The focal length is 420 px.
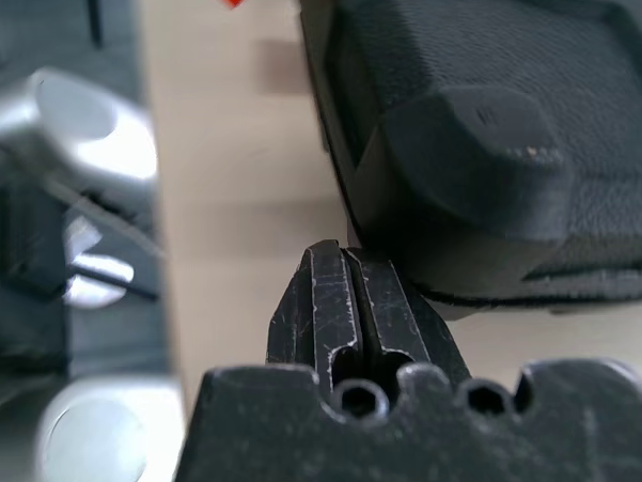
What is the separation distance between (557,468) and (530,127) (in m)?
0.067

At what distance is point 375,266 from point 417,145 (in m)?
0.026

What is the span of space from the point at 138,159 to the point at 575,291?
35.7cm

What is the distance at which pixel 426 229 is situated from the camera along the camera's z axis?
0.083m

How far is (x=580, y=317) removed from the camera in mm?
135

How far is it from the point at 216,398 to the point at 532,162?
0.071m

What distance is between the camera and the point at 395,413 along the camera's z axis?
49mm

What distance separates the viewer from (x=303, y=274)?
0.081 meters

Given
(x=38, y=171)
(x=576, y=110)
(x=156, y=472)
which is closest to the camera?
(x=576, y=110)

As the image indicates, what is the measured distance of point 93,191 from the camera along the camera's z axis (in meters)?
0.351

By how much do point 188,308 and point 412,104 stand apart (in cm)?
8.8

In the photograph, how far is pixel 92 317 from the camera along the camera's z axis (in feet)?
2.744

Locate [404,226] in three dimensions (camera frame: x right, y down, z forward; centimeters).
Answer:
(1.6, -0.3, 8.4)

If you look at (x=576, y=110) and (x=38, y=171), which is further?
(x=38, y=171)

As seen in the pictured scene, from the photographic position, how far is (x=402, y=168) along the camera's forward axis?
8.3cm

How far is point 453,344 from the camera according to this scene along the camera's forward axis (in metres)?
0.066

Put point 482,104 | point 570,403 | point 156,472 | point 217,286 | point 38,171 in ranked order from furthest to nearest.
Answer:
point 38,171
point 156,472
point 217,286
point 482,104
point 570,403

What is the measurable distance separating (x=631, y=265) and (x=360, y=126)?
0.263 feet

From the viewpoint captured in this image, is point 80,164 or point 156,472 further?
point 80,164

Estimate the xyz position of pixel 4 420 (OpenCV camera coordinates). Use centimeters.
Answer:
(-19.8, 11.3, 25.8)

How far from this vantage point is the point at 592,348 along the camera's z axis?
5.20 inches

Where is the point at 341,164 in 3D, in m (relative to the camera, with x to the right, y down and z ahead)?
(0.006, -0.021, 0.118)

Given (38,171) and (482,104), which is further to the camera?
(38,171)
